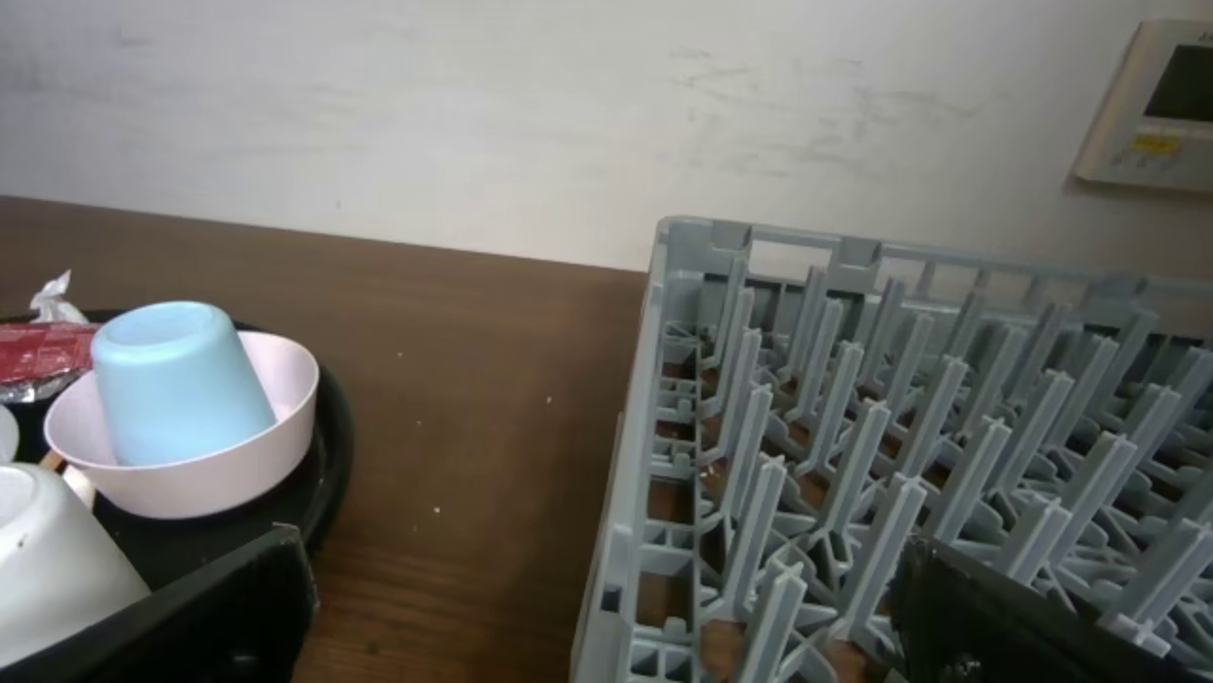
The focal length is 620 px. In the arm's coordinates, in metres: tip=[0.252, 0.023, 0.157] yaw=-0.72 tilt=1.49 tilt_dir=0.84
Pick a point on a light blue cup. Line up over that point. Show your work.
Light blue cup: at (182, 395)
Where the gripper would land: below the image
Offset right in the image ≈ -0.189 m
Offset up in the image ≈ 0.169 m
Image right, in the arm's axes = (cos(yaw), sin(yaw)) = (cos(-0.72), sin(-0.72)) = (0.752, -0.659)
Image up, in the arm's axes = (-sin(yaw), cos(yaw)) = (0.659, 0.752)
Move = offset right × image right + offset up × image up = -0.189 × (0.752, -0.659) + 0.169 × (0.659, 0.752) = (-0.031, 0.252) m
New position = tip + move = (0.252, 0.023) + (-0.031, 0.252) = (0.221, 0.275) m
Distance to move = √((-0.031)² + 0.252²) = 0.254 m
Already lined up (within 0.02 m)? 0.254 ≥ 0.02, so no
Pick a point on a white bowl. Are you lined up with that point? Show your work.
White bowl: at (196, 486)
Where the gripper would land: below the image
Offset right in the image ≈ -0.180 m
Offset up in the image ≈ 0.147 m
Image right, in the arm's axes = (cos(yaw), sin(yaw)) = (cos(-0.72), sin(-0.72)) = (0.752, -0.659)
Image up, in the arm's axes = (-sin(yaw), cos(yaw)) = (0.659, 0.752)
Move = offset right × image right + offset up × image up = -0.180 × (0.752, -0.659) + 0.147 × (0.659, 0.752) = (-0.038, 0.229) m
New position = tip + move = (0.252, 0.023) + (-0.038, 0.229) = (0.214, 0.252) m
Distance to move = √((-0.038)² + 0.229²) = 0.232 m
Lined up (within 0.02 m)? 0.232 ≥ 0.02, so no
